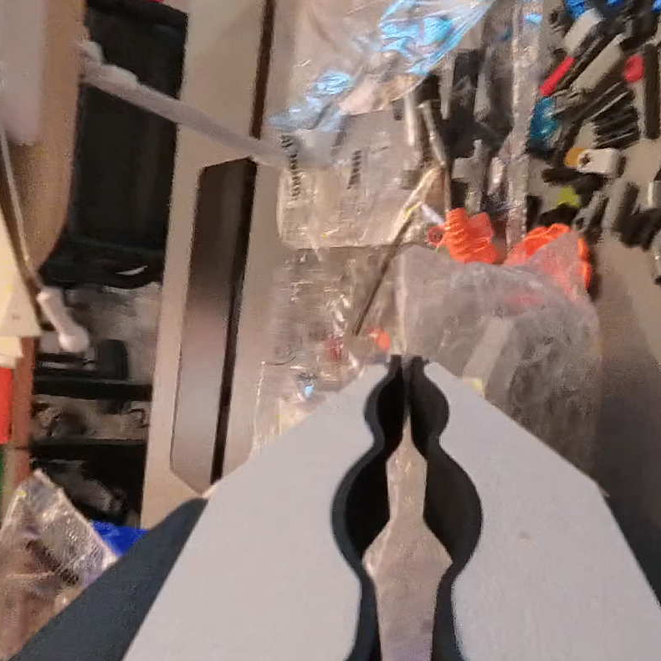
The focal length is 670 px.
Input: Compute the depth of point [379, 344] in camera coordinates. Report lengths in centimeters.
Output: Looks like 34.3 cm.
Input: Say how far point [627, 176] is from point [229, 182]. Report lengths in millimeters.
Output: Close to 354 mm.
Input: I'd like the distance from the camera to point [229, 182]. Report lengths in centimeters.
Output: I'd say 54.1 cm.
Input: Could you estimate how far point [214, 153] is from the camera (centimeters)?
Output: 57.9 cm.
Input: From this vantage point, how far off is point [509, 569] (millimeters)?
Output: Estimated at 77 mm.
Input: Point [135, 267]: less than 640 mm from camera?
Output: no
